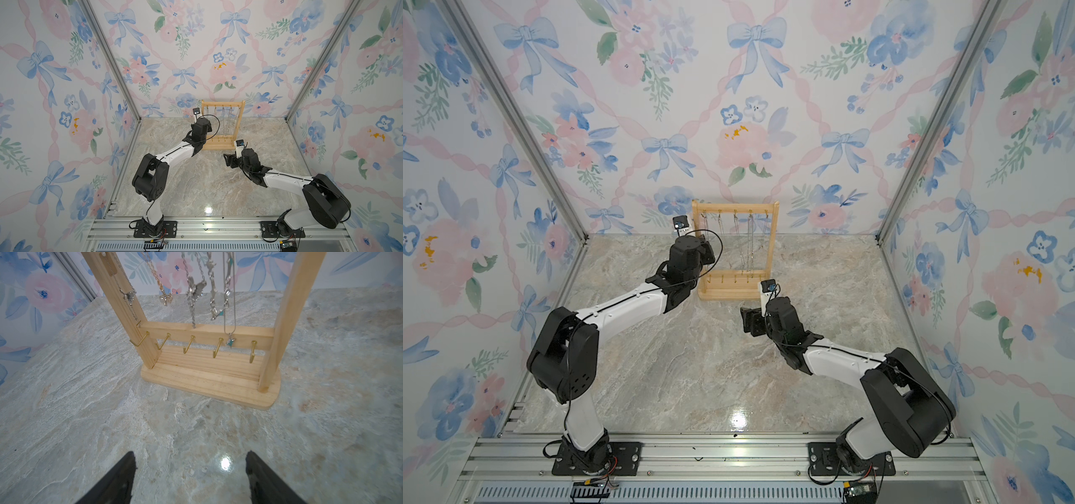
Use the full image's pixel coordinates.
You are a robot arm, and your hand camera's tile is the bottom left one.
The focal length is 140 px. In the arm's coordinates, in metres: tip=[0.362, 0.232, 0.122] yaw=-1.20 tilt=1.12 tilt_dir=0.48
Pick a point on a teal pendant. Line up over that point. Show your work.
Teal pendant: pixel (231, 342)
Going straight down, the gripper lands at: (211, 474)
Gap right in the picture ≈ 0.043 m
Gap up in the picture ≈ 0.127 m
Picture right, in the arm's axes = (cos(yaw), sin(yaw)) = (cos(-1.20), sin(-1.20)) = (0.362, -0.932)
Picture up, in the arm's axes = (-sin(yaw), cos(yaw)) = (0.932, 0.362)
Move = gap right × picture right + gap up × picture up = 0.043 × (0.362, -0.932) + 0.127 × (0.932, 0.362) = (0.134, 0.006) m
New position = tip + move = (0.362, 0.232) + (0.134, 0.006) = (0.496, 0.238) m
Length of the move = √(0.134² + 0.006²) = 0.134 m
Lined up before moving (within 0.02 m)? 0.134 ≥ 0.02, so no
